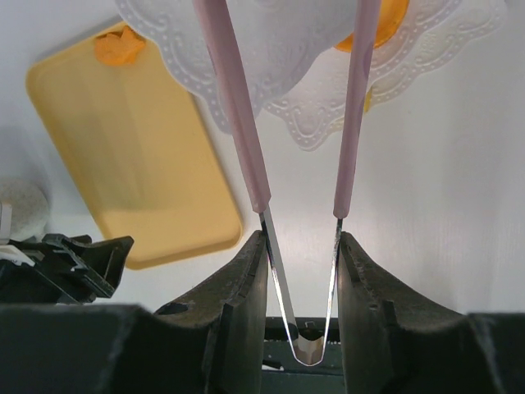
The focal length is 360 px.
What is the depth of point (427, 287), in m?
0.46
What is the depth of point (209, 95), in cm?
16.6
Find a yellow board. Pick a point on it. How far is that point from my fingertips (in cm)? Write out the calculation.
Where the fingertips would meet: at (304, 237), depth ~ 14.9 cm
Yellow board: at (120, 116), depth ~ 46.3 cm
Forward = object depth - fingertip depth = 46.3 - 14.9 = 31.4 cm
Right of the fingertips ~ -24.6 cm
Down from the fingertips ~ -12.3 cm
Total distance = sqrt(forward**2 + right**2 + down**2) = sqrt(31.4**2 + (-24.6)**2 + (-12.3)**2) = 41.7 cm
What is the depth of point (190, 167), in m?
0.47
